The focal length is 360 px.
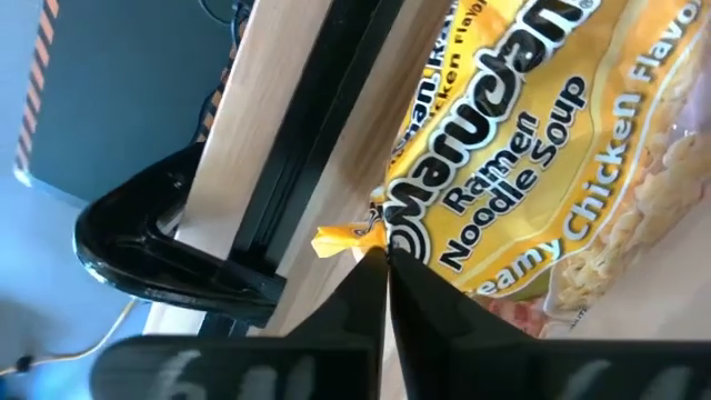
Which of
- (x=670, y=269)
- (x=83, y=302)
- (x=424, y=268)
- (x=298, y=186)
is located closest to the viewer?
(x=424, y=268)

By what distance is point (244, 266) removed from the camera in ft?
0.470

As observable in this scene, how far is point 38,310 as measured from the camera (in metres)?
1.267

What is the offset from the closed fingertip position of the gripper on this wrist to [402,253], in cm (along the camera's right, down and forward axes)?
(0.2, -0.5, -1.0)

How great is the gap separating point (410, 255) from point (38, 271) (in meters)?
1.579

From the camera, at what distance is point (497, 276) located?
0.379ft

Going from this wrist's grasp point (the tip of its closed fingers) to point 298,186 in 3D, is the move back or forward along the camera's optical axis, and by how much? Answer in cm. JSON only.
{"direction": "forward", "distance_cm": 2.9}

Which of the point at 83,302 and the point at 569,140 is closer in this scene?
the point at 569,140

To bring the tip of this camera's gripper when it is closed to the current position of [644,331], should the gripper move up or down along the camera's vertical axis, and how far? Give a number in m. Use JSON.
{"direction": "down", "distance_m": 0.044}

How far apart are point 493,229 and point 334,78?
7.2 cm

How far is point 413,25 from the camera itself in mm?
125

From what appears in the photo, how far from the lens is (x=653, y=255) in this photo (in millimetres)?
159

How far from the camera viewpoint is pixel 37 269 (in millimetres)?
1207

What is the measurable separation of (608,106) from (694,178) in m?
0.044

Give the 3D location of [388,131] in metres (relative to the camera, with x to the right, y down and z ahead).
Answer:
(0.012, -0.028, 0.140)

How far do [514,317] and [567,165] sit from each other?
2.26 inches

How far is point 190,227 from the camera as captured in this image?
147 mm

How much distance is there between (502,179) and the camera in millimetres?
102

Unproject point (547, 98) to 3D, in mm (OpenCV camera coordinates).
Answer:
(50, -28, 94)

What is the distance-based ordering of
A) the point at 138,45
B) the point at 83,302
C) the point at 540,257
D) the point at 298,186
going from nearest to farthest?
the point at 540,257 → the point at 298,186 → the point at 138,45 → the point at 83,302

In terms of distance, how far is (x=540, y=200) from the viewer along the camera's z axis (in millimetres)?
106

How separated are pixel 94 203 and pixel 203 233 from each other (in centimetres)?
4.0

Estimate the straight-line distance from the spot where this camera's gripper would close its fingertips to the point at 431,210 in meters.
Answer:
0.021

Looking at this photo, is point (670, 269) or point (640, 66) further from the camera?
point (670, 269)

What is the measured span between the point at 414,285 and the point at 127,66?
105.4 cm

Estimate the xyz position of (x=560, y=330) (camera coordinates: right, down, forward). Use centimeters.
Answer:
(7.6, 4.8, 13.4)
